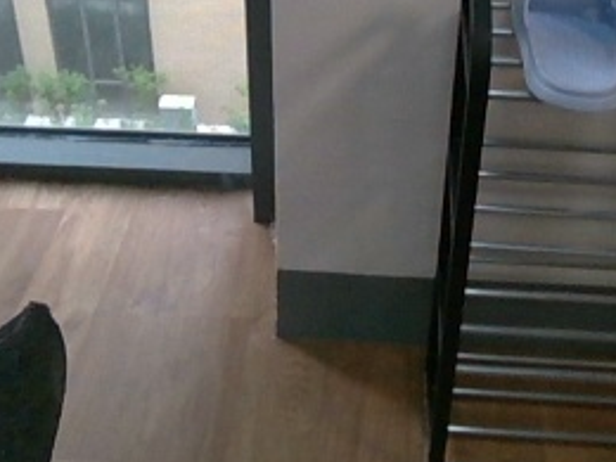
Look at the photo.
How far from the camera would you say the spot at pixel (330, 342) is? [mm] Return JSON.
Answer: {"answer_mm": 1192}
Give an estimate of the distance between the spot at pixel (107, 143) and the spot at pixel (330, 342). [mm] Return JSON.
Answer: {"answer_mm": 589}
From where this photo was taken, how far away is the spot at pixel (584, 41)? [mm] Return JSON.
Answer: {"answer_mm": 762}
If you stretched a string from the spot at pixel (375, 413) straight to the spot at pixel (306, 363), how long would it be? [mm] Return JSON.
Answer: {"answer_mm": 117}
